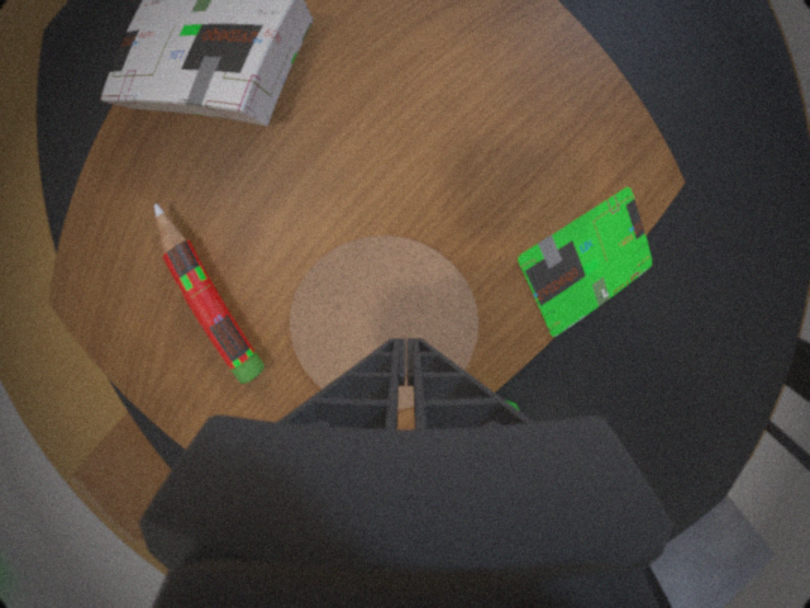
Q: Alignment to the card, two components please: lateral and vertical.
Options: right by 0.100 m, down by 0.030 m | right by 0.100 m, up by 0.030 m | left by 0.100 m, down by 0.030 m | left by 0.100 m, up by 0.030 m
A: right by 0.100 m, up by 0.030 m
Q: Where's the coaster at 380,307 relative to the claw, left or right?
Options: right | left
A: left
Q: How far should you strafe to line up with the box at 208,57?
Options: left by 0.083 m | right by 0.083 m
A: left by 0.083 m
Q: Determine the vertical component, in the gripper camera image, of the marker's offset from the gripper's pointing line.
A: Up by 0.015 m.
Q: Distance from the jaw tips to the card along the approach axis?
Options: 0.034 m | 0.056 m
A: 0.034 m
